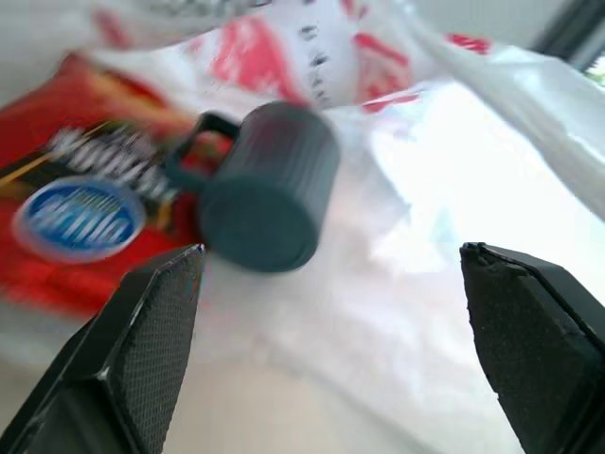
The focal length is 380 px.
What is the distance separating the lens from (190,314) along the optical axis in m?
0.09

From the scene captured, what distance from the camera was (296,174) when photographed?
18.1 centimetres

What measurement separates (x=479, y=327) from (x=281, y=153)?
0.413 ft

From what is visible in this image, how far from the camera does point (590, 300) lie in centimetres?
6.6

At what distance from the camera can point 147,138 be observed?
206mm

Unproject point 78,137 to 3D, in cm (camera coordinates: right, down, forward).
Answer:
(-11.4, -4.6, 18.7)

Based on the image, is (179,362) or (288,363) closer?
(179,362)

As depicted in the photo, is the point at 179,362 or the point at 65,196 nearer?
the point at 179,362

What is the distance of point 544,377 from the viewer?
0.07 m

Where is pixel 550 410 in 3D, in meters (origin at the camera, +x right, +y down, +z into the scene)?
(0.043, 0.032, 0.065)

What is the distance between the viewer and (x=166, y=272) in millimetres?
76

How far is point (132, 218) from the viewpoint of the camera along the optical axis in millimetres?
172

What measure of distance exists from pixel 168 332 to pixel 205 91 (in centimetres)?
24.2

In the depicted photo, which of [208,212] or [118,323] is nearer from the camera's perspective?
[118,323]

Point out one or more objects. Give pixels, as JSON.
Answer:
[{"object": "mug", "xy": [264, 184]}]

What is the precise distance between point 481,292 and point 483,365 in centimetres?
1.7

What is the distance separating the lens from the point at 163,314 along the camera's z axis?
0.07 m
